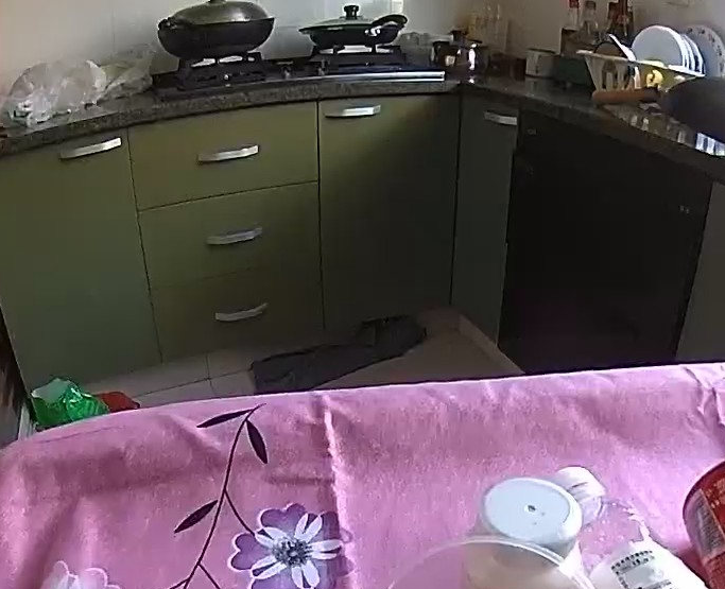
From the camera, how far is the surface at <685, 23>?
1.56 m
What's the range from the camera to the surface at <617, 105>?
1.30 m
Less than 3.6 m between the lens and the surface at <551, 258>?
yep
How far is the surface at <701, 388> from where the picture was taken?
0.41 m
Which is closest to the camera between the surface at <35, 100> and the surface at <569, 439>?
the surface at <569, 439>
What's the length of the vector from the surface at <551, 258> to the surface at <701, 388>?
1.07 m
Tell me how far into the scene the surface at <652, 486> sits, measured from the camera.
0.35 m
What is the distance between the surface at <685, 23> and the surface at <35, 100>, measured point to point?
1.73 m
